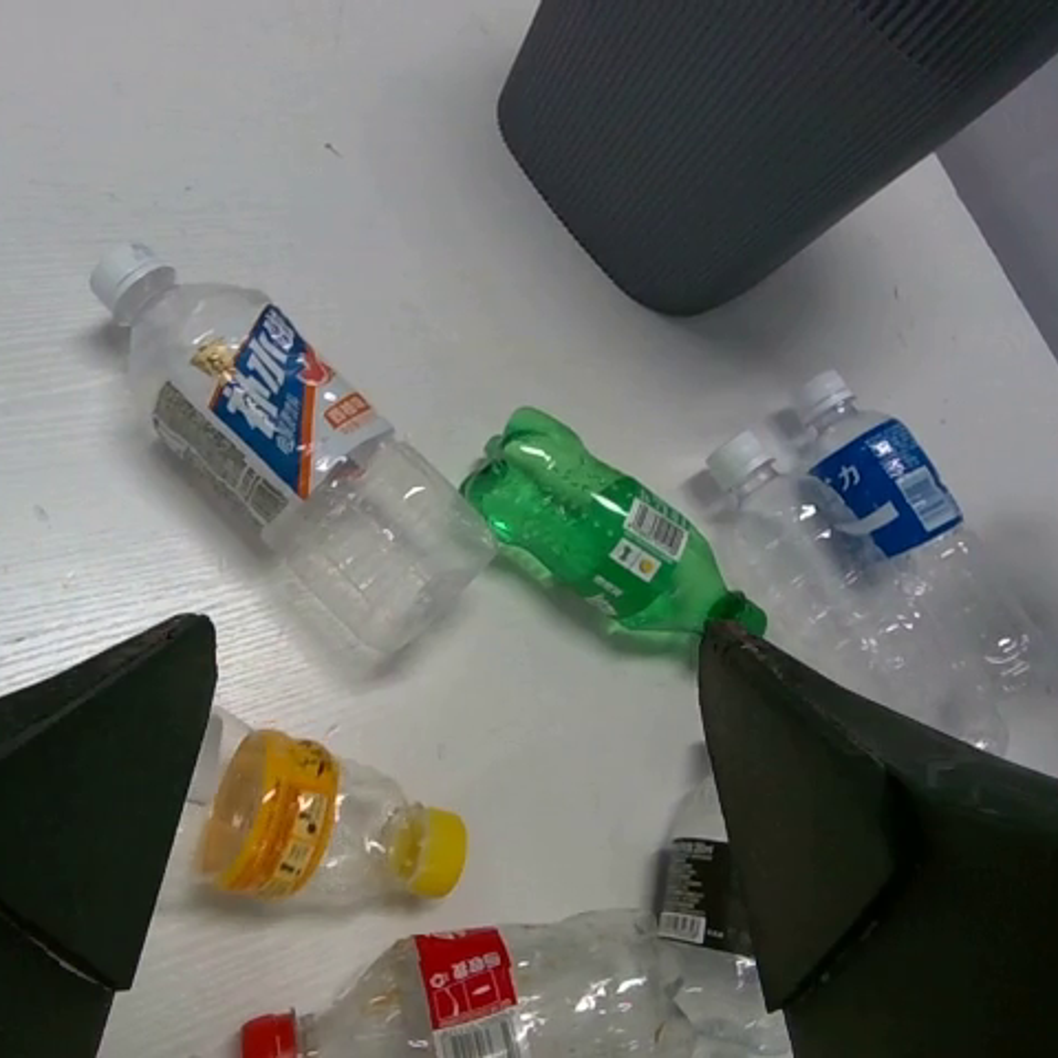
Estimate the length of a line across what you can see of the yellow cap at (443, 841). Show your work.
Actual size ≈ 3.3 cm
Endpoints: (429, 898), (451, 811)
Apparent size = √((451 − 429)² + (898 − 811)²) = 90 px
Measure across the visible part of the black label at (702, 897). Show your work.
Actual size ≈ 4.0 cm
Endpoints: (702, 840), (702, 944)
Apparent size = 944 − 840 = 104 px
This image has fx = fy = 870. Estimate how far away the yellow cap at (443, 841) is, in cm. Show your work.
Distance = focal length × actual size / apparent size = 870 × 3.3 / 90 = 31.9 cm
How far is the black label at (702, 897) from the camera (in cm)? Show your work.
Distance = focal length × actual size / apparent size = 870 × 4.0 / 104 = 33.5 cm
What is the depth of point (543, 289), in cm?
50.0
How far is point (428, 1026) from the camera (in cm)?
28.9
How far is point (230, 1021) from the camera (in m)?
0.305
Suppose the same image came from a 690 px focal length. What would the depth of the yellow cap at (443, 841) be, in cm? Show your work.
Distance = focal length × actual size / apparent size = 690 × 3.3 / 90 = 25.3 cm
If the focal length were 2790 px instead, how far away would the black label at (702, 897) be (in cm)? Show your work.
Distance = focal length × actual size / apparent size = 2790 × 4.0 / 104 = 107.3 cm
